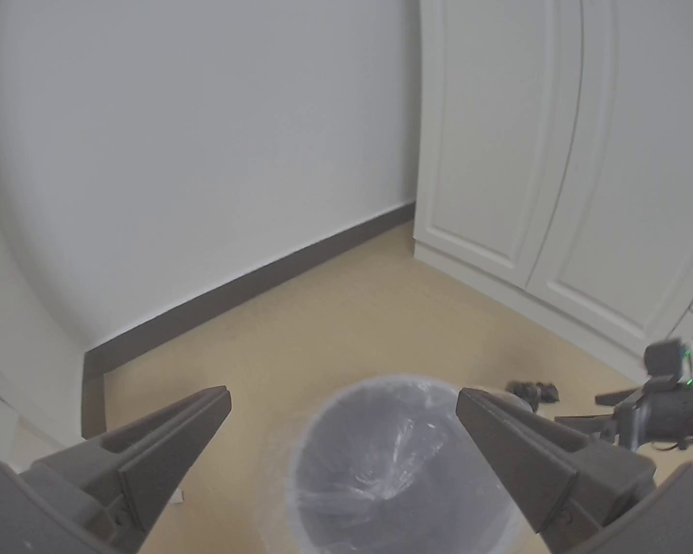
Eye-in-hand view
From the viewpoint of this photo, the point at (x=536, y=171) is 46.3 cm away.
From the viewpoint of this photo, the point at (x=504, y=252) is 61.8 cm away.
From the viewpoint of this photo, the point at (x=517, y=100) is 41.5 cm away.
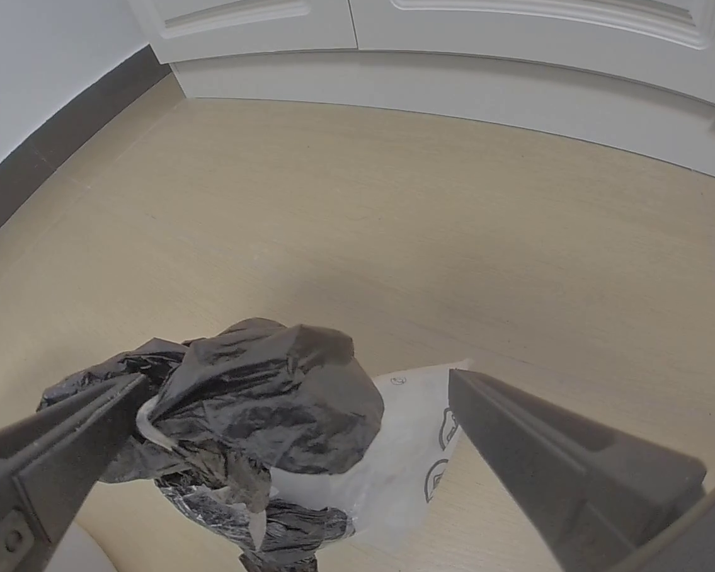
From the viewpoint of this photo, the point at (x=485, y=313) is 24.2 cm away.
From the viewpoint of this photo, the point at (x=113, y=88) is 50.3 cm away.
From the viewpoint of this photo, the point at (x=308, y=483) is 12.6 cm away.
